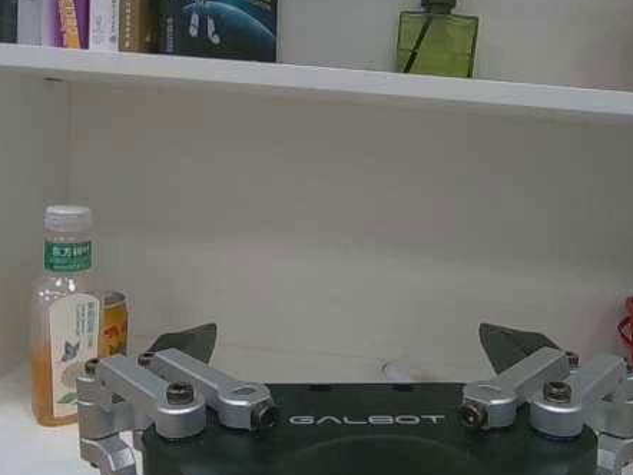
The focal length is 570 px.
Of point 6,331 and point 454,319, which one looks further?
point 454,319

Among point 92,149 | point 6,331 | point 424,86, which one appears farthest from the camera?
point 92,149

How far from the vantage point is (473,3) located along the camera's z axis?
25.87 inches

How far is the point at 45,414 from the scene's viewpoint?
20.82 inches

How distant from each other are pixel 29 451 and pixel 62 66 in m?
0.330

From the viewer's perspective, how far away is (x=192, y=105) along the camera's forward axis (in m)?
0.691

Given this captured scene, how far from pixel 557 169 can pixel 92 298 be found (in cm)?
54.9

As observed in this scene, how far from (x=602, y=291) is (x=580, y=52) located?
30.1 cm

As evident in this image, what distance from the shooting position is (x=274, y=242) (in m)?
0.722

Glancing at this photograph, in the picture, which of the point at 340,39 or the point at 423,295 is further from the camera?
the point at 423,295

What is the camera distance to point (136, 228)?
72.7cm

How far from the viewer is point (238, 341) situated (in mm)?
750

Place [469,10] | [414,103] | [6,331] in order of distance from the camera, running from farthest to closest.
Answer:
1. [469,10]
2. [6,331]
3. [414,103]

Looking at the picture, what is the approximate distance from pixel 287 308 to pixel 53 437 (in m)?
0.310

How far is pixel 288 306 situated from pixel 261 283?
0.046 m

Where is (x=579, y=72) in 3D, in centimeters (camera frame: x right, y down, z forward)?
(31.9, -20.0, 66.8)

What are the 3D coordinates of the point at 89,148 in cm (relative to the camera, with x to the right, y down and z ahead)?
(-28.7, -11.3, 70.8)

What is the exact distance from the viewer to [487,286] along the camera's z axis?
72.2 centimetres

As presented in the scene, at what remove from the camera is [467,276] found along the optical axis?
720 mm

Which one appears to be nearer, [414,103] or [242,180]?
[414,103]

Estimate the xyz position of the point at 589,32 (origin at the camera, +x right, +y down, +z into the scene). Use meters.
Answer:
(0.328, -0.247, 0.658)

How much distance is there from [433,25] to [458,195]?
8.19 inches

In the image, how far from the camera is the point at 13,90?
57.6cm
